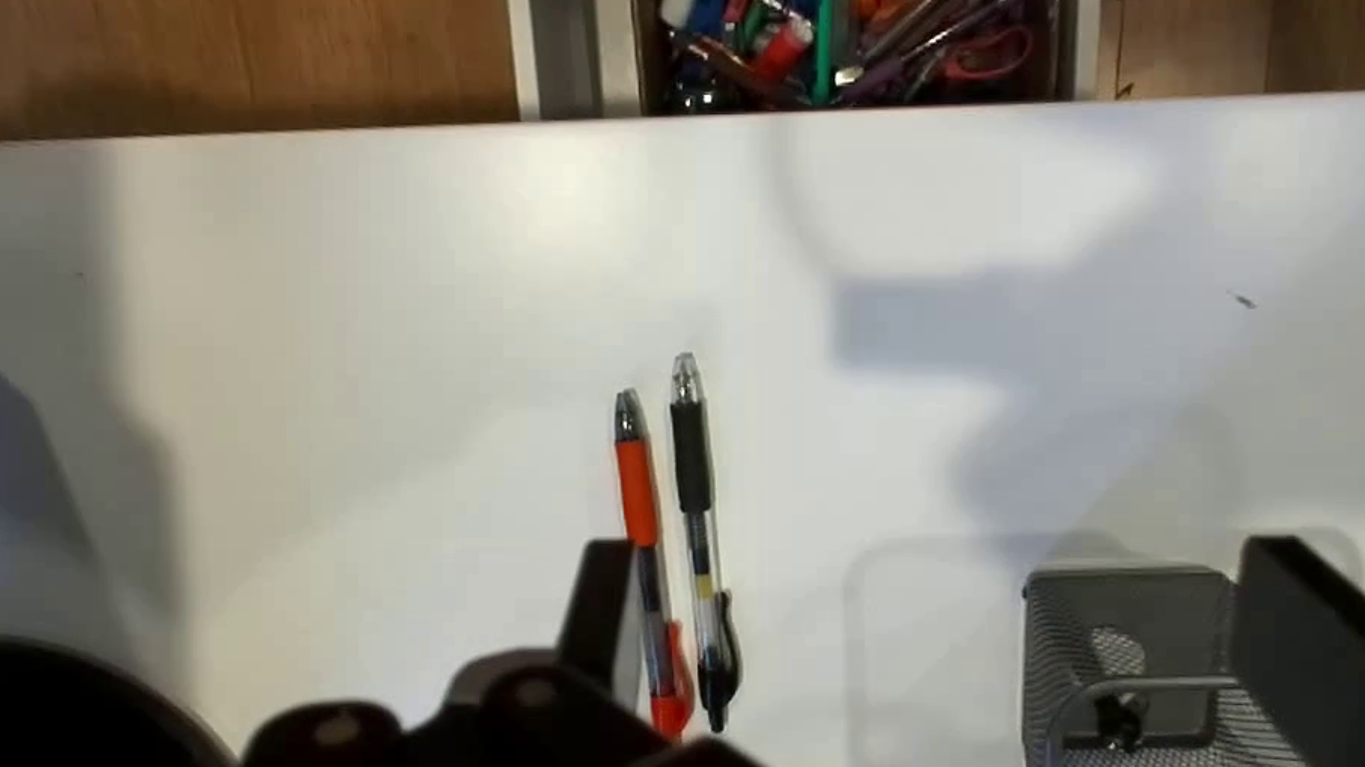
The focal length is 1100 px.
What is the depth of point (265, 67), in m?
1.045
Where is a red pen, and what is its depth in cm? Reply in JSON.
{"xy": [669, 684], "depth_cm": 41.1}
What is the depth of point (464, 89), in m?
1.045
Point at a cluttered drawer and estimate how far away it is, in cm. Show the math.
Pixel: (957, 14)
Endpoints: (592, 13), (1099, 13)
Apparent size = 1099 - 592 = 507 px
Actual size ≈ 29.3 cm
Depth = focal length · actual size / apparent size = 1100 · 29.3 / 507 = 63.6 cm
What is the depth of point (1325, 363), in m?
0.375
